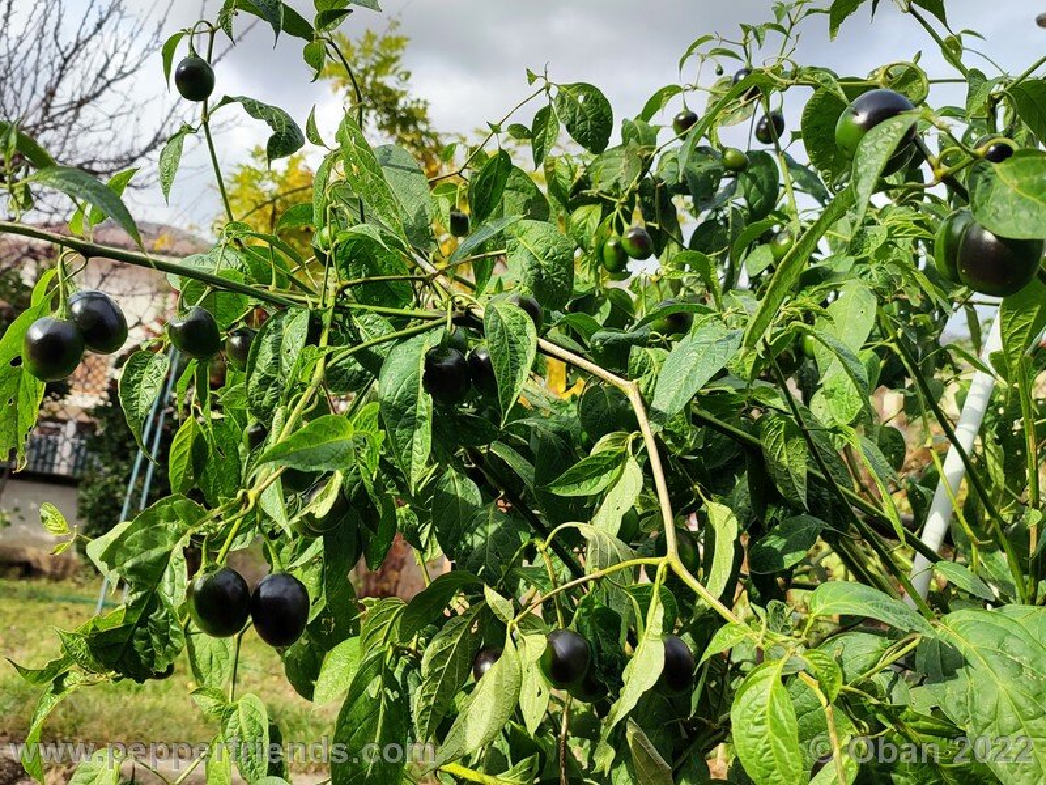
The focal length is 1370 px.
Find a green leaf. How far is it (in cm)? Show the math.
Position in the image: (148, 589)
Opposite edges: (124, 675), (164, 499)
Size in pixels = sqrt((164 - 124)**2 + (675 - 499)**2) = 180 px
Real size ~ 5.6 cm
Distance from the camera = focal length * real size / size in pixels = 1370 * 5.6 / 180 = 42.6 cm
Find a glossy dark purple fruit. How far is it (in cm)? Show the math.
Position in the image: (280, 609)
Opposite edges: (279, 646), (280, 573)
Size in pixels = sqrt((280 - 279)**2 + (646 - 573)**2) = 73 px
Real size ~ 2.4 cm
Distance from the camera = focal length * real size / size in pixels = 1370 * 2.4 / 73 = 45.0 cm
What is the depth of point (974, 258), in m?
0.388
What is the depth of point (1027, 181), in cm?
36.4
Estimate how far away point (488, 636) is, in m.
0.492
